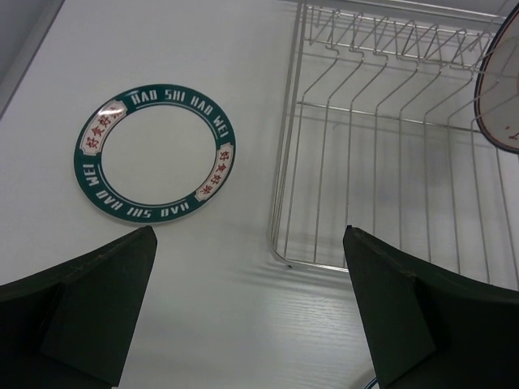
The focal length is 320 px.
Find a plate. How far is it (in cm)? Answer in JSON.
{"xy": [182, 160], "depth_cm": 36.9}
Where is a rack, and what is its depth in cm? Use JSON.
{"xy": [384, 153], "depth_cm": 39.0}
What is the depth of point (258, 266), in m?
0.33
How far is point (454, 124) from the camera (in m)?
0.41
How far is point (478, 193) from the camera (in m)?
0.38
